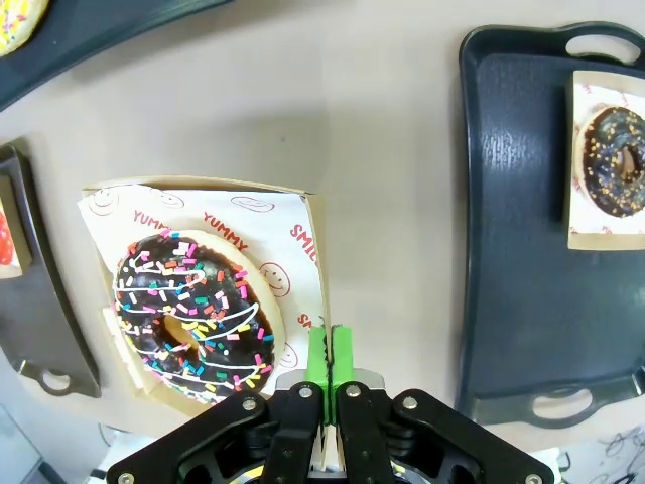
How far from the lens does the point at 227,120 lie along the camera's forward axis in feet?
0.966

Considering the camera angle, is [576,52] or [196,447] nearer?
[196,447]

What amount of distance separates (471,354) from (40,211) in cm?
53.1

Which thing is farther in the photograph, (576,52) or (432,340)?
(432,340)

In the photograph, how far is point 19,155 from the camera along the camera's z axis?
0.328 m

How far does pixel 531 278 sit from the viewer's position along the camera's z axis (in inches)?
11.90

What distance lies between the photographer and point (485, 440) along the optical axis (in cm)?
7.7

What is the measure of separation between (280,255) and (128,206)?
7.0 centimetres

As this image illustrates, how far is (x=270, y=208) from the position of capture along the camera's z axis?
0.128 metres

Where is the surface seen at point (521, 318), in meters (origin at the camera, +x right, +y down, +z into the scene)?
(0.189, 0.066, 0.318)

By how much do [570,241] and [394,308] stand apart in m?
0.172

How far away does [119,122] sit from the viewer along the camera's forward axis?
307 millimetres

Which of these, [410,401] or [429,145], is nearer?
[410,401]

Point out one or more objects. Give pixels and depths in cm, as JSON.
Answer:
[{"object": "drizzled donut", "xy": [192, 308], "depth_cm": 13.9}]

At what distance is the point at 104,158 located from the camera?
0.323 m

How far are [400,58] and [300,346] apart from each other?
22.9 cm

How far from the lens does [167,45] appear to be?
0.275 metres

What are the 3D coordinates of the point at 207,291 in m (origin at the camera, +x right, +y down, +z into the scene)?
(-0.046, 0.016, 0.136)
